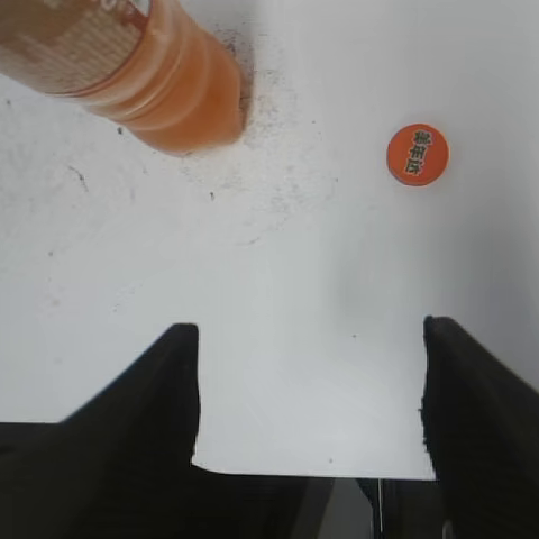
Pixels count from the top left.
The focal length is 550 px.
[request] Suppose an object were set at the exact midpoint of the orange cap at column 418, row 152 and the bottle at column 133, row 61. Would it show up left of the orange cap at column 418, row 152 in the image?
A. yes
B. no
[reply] A
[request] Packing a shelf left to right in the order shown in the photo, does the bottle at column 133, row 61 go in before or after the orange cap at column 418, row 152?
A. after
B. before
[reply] B
